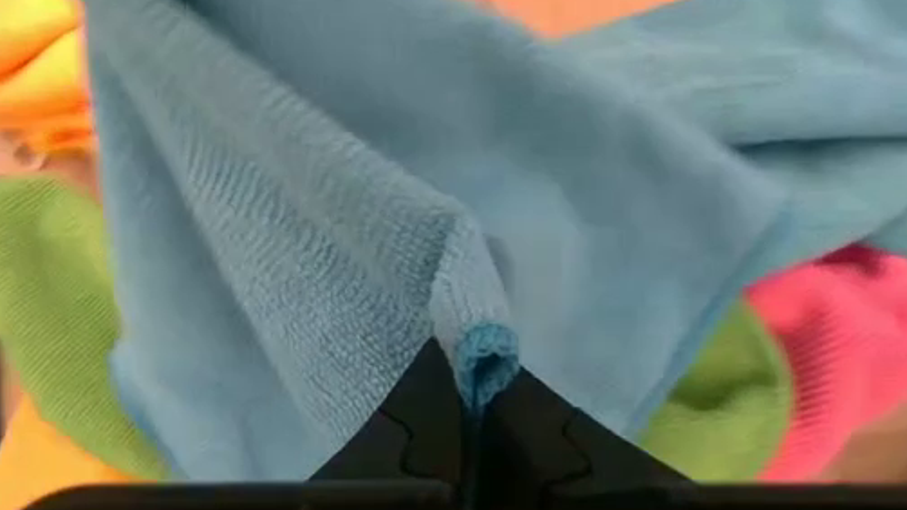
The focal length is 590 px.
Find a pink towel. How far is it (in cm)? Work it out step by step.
Position in the image: (848, 310)
Edges: (804, 265), (864, 424)
Apparent span = √((864 − 804)² + (424 − 265)²) = 170 px
Physical span ≈ 4.4 cm
Distance from the camera = focal length × physical span ÷ apparent span = 590 × 4.4 ÷ 170 = 15.3 cm
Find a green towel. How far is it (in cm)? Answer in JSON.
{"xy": [29, 275], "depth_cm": 23.8}
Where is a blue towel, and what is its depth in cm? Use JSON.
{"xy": [776, 84], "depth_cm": 15.4}
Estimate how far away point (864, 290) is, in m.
0.143
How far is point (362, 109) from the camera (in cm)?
14.6
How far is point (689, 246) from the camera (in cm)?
14.7
